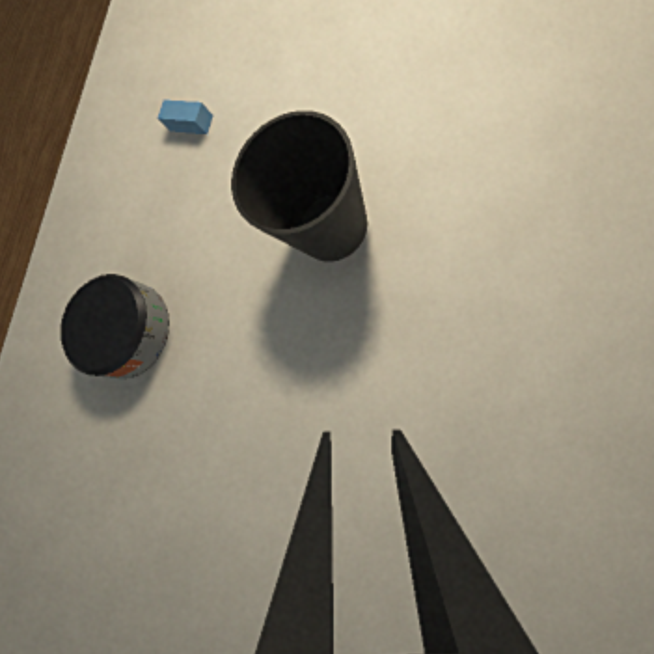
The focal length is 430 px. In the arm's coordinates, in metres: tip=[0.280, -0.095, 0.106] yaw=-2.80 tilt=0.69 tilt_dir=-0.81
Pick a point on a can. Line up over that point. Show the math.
Can: at (114, 327)
Going straight down, the gripper lands at: (416, 431)
Error right in the image ≈ -0.231 m
Error up in the image ≈ 0.088 m
Image right, in the arm's axes = (cos(yaw), sin(yaw)) = (cos(-2.80), sin(-2.80)) = (-0.942, -0.335)
Image up, in the arm's axes = (-sin(yaw), cos(yaw)) = (0.335, -0.942)
Move = error right × image right + error up × image up = -0.231 × (-0.942, -0.335) + 0.088 × (0.335, -0.942) = (0.247, -0.006) m
New position = tip + move = (0.280, -0.095) + (0.247, -0.006) = (0.527, -0.101) m
Distance to move = √(0.247² + (-0.006)²) = 0.247 m
Already lined up (within 0.02 m)? 0.247 ≥ 0.02, so no
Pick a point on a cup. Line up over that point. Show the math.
Cup: at (302, 185)
Going straight down, the gripper lands at: (416, 431)
Error right in the image ≈ -0.073 m
Error up in the image ≈ 0.187 m
Image right, in the arm's axes = (cos(yaw), sin(yaw)) = (cos(-2.80), sin(-2.80)) = (-0.942, -0.335)
Image up, in the arm's axes = (-sin(yaw), cos(yaw)) = (0.335, -0.942)
Move = error right × image right + error up × image up = -0.073 × (-0.942, -0.335) + 0.187 × (0.335, -0.942) = (0.131, -0.152) m
New position = tip + move = (0.280, -0.095) + (0.131, -0.152) = (0.411, -0.247) m
Distance to move = √(0.131² + (-0.152)²) = 0.201 m
Already lined up (within 0.02 m)? 0.201 ≥ 0.02, so no
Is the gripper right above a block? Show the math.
Block: at (185, 116)
Going straight down, the gripper lands at: (416, 431)
Error right in the image ≈ -0.187 m
Error up in the image ≈ 0.279 m
Image right, in the arm's axes = (cos(yaw), sin(yaw)) = (cos(-2.80), sin(-2.80)) = (-0.942, -0.335)
Image up, in the arm's axes = (-sin(yaw), cos(yaw)) = (0.335, -0.942)
Move = error right × image right + error up × image up = -0.187 × (-0.942, -0.335) + 0.279 × (0.335, -0.942) = (0.270, -0.200) m
New position = tip + move = (0.280, -0.095) + (0.270, -0.200) = (0.550, -0.295) m
Distance to move = √(0.270² + (-0.200)²) = 0.336 m
Lined up (within 0.02 m)? 0.336 ≥ 0.02, so no
